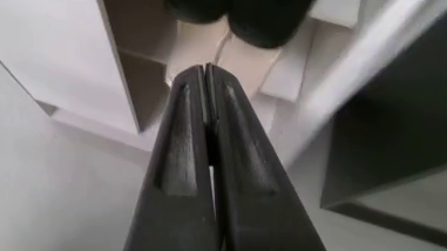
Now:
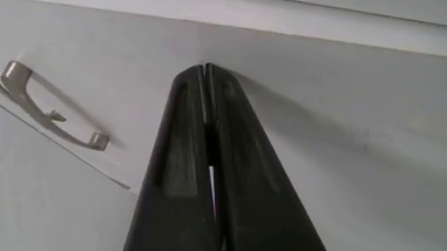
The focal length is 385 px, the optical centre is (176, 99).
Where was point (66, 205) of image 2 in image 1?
out of view
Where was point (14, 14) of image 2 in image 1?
out of view
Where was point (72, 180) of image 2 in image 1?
out of view
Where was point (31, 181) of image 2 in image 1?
out of view
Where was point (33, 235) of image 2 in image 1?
out of view
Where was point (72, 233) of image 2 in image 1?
out of view
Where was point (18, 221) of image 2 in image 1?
out of view
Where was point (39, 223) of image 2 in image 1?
out of view
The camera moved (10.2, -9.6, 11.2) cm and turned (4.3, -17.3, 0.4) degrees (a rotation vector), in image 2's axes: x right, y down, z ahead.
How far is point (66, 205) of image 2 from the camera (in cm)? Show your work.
Match in image 1: out of view, so can't triangulate
Estimated depth ~ 104.2 cm
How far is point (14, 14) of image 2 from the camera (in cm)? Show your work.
Match in image 1: out of view, so can't triangulate
Estimated depth ~ 19.2 cm
